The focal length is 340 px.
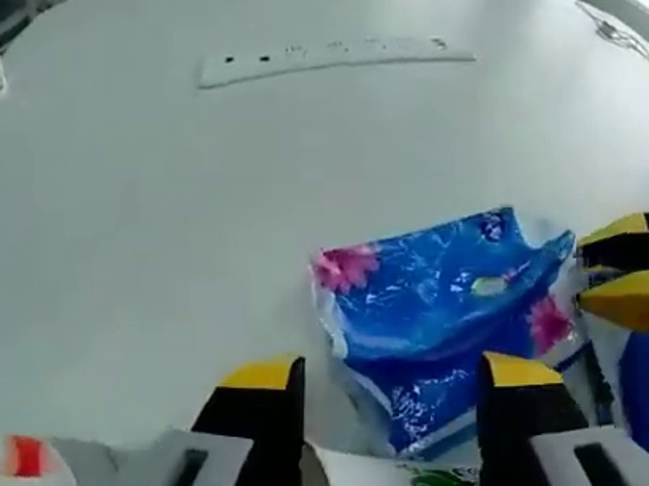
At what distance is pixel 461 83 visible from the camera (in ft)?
0.908

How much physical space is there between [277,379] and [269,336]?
0.058 meters

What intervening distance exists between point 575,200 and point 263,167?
237mm

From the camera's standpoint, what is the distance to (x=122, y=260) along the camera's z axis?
169 millimetres

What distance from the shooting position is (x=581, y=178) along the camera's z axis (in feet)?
0.735

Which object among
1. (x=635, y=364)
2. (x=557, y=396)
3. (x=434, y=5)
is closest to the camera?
(x=557, y=396)

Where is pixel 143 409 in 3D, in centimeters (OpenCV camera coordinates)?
(-9.1, 8.1, 13.1)

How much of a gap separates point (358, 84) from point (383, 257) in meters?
0.170

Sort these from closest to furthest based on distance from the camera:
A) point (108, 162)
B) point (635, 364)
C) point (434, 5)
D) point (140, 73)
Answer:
1. point (635, 364)
2. point (108, 162)
3. point (140, 73)
4. point (434, 5)

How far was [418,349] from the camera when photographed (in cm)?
12.4

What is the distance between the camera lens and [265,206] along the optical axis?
0.630ft

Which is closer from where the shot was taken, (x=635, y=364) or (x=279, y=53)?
(x=635, y=364)

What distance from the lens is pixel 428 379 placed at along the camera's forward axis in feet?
0.422

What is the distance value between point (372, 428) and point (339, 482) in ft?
0.220

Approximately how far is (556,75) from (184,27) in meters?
0.480

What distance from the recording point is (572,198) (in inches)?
8.28

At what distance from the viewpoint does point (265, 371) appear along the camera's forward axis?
0.336 ft

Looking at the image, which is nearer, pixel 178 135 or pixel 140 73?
pixel 178 135

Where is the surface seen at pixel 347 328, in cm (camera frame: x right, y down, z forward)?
(0.9, 3.4, 13.0)

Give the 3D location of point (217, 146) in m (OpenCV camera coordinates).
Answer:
(-0.075, -0.064, 0.214)

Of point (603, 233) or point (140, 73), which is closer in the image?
point (603, 233)

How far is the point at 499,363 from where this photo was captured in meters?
0.092

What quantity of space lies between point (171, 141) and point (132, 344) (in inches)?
5.53
